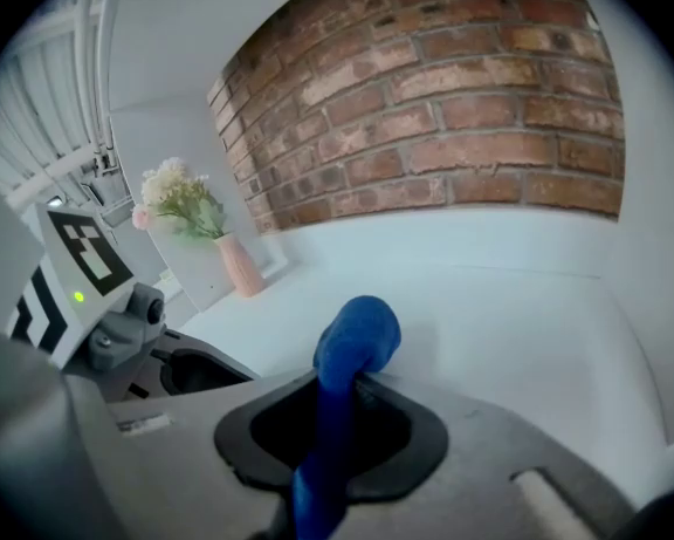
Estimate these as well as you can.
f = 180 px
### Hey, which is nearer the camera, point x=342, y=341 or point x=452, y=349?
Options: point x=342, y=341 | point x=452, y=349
point x=342, y=341

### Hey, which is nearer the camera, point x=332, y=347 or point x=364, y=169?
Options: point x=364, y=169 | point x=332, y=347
point x=332, y=347

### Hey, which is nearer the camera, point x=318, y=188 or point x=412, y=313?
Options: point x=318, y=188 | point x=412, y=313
point x=412, y=313

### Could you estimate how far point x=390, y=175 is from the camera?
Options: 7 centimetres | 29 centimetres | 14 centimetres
29 centimetres

